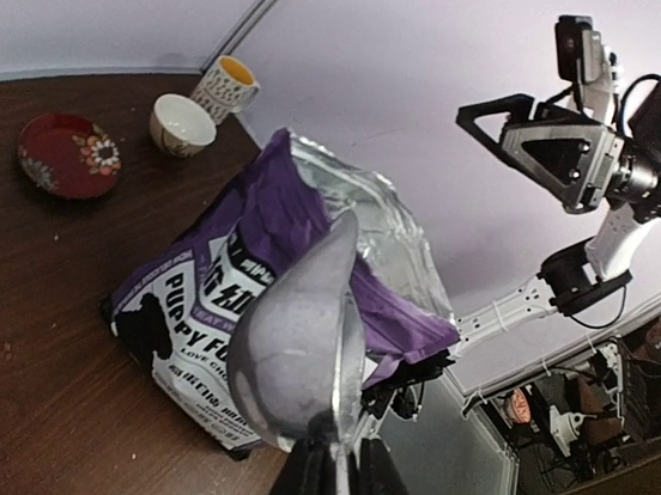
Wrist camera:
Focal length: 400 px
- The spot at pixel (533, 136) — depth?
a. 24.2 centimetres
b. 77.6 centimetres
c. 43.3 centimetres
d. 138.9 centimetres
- a
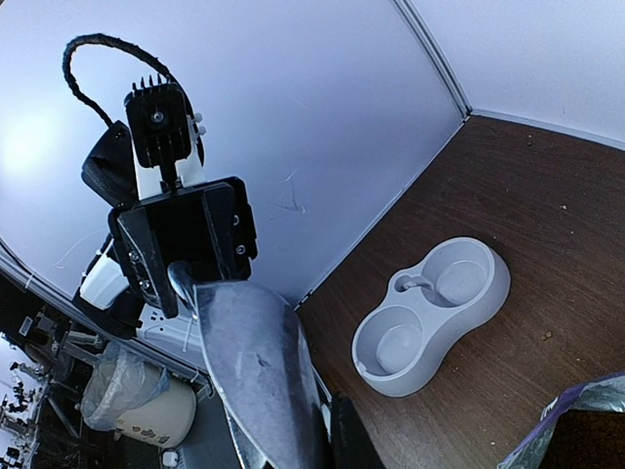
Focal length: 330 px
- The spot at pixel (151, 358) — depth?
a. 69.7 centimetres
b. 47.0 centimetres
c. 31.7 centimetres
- a
